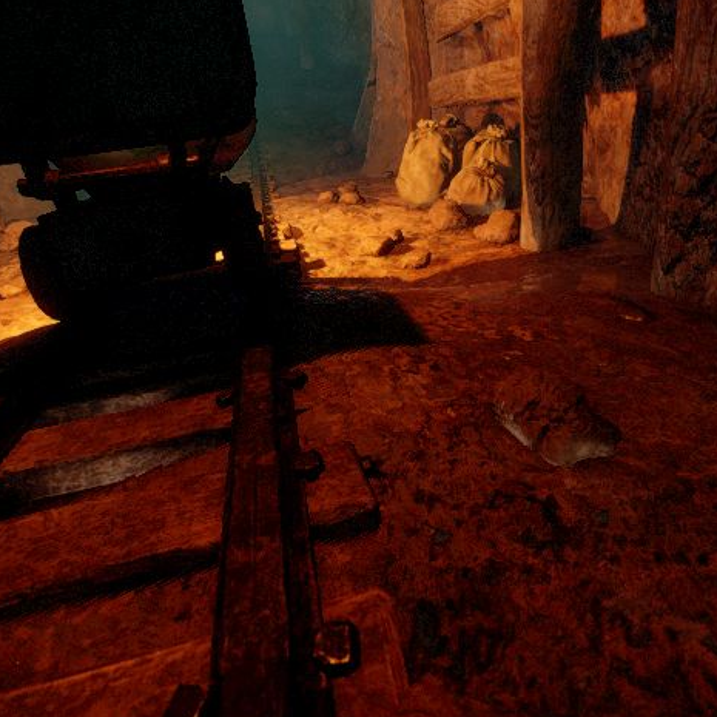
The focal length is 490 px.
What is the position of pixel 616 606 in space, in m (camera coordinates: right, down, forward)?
(0.43, 0.41, 0.82)

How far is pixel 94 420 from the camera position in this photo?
139 centimetres

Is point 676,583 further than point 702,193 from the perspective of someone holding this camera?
No

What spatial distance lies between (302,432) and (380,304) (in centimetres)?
83

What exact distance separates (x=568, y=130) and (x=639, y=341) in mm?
1479

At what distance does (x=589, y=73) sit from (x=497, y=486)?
11.2 ft

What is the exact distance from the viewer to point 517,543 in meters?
0.93

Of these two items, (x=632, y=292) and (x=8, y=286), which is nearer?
(x=632, y=292)

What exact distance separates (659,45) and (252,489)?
297 centimetres

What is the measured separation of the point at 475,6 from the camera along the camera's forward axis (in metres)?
3.39

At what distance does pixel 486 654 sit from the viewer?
0.77 meters

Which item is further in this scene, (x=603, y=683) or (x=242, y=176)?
(x=242, y=176)

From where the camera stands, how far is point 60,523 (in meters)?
1.02

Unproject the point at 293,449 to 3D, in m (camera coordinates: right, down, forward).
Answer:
(-0.14, 0.20, 1.10)

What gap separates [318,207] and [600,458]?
3791mm

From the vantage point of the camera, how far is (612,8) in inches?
110

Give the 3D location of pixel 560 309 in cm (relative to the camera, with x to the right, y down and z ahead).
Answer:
(76, -19, 181)

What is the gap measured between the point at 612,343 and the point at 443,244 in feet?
6.07

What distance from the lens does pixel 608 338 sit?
1.56m

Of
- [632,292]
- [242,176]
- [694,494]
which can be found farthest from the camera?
[242,176]

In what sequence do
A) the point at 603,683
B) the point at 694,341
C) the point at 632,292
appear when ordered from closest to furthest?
the point at 603,683
the point at 694,341
the point at 632,292

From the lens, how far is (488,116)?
16.3 feet

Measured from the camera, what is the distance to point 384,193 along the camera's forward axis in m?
5.14
